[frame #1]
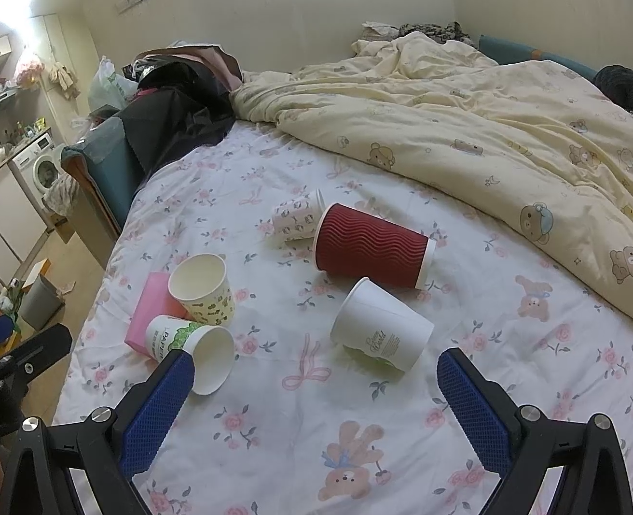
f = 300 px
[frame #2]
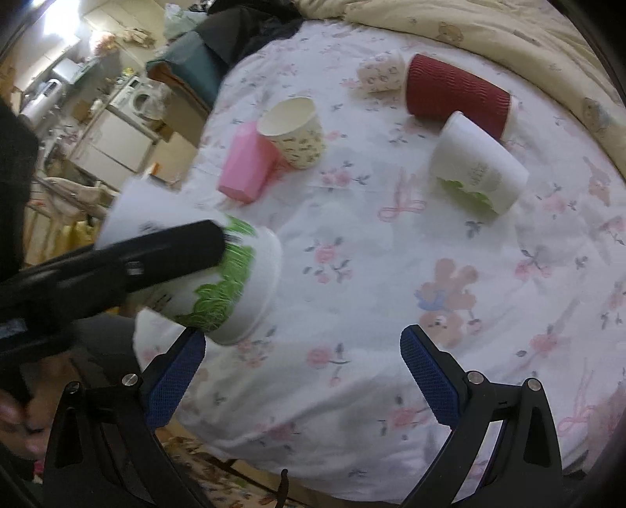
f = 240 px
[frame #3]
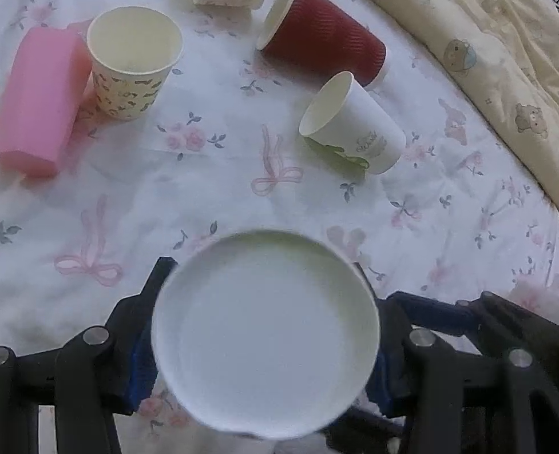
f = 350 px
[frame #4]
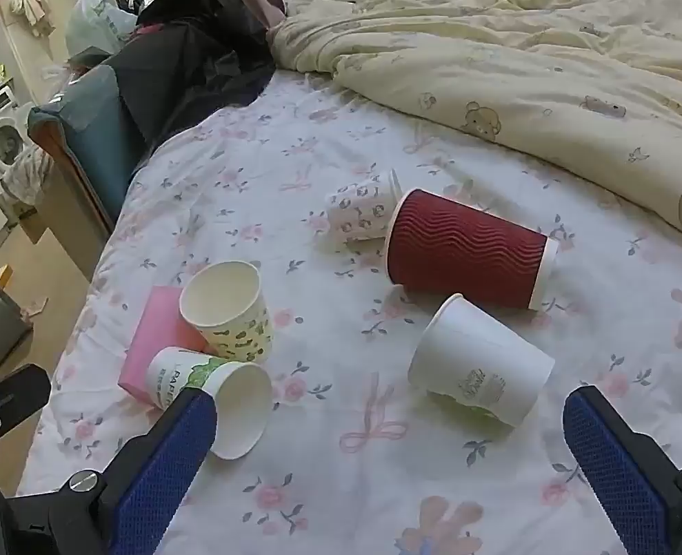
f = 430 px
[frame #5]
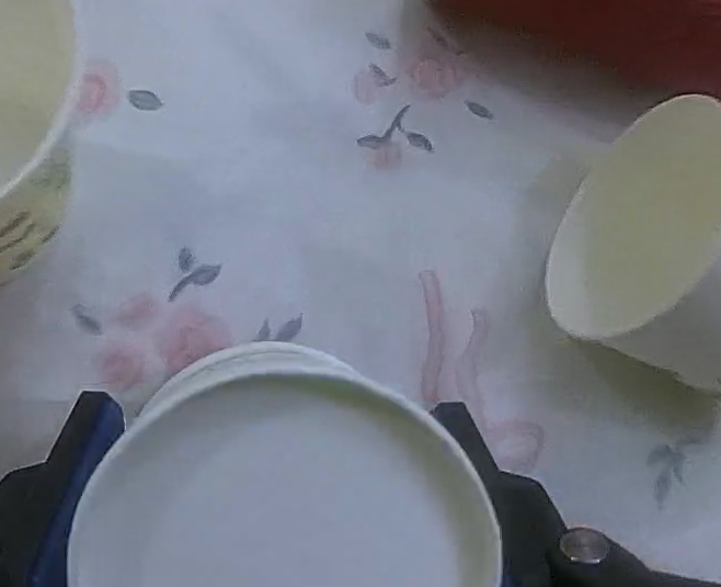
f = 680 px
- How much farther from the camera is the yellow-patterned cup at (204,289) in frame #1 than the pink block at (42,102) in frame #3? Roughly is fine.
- 121 mm
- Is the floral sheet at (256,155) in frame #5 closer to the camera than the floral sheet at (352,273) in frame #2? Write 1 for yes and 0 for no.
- 1
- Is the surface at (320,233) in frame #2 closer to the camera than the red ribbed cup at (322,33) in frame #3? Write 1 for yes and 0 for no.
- 1
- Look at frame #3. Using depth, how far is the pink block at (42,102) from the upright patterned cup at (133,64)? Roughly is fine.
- around 67 mm
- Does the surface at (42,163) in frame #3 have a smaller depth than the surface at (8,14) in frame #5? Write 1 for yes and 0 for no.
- 0
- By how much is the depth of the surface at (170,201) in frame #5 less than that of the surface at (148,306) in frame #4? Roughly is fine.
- 182 mm
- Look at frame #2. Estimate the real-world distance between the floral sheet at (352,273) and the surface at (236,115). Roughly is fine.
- around 379 mm
